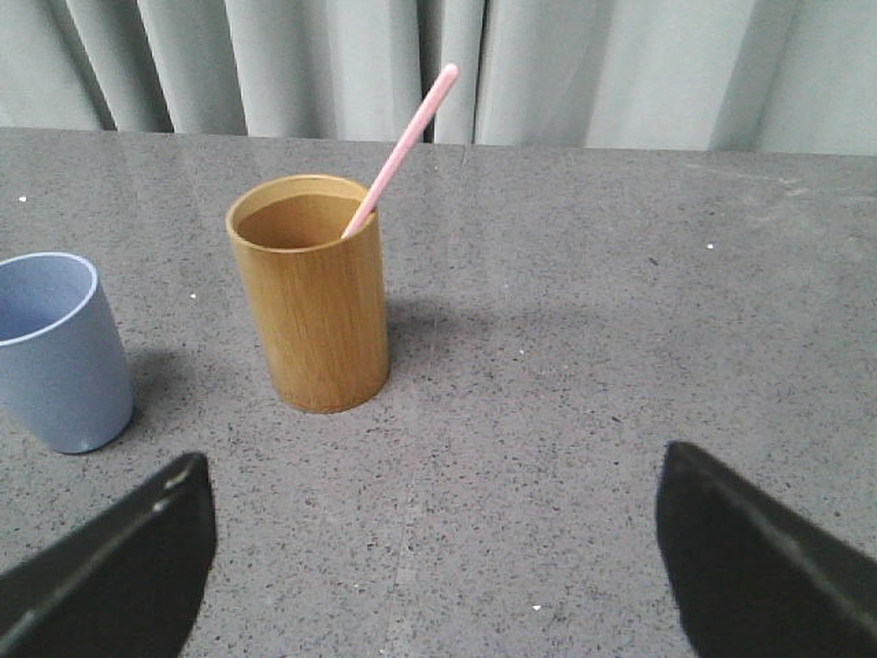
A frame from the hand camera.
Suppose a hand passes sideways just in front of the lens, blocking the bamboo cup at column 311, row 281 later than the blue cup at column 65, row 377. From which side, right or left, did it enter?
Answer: Left.
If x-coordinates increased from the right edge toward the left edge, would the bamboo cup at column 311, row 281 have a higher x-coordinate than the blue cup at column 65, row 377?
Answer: No.
